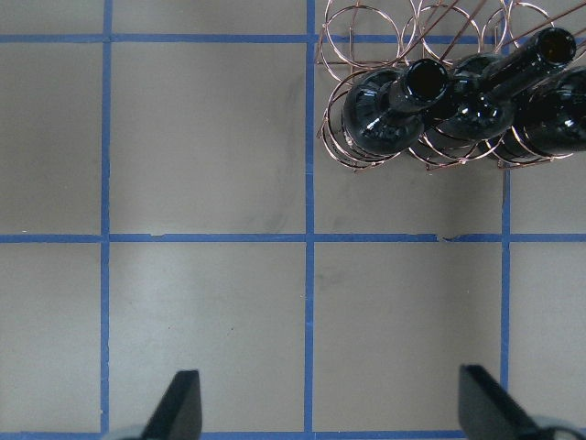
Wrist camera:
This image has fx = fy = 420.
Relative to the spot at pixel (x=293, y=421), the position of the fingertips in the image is higher.
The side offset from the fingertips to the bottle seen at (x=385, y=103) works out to 6 cm right.
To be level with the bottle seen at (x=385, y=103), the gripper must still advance 17 cm.
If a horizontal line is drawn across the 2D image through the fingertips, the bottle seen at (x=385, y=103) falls above it.
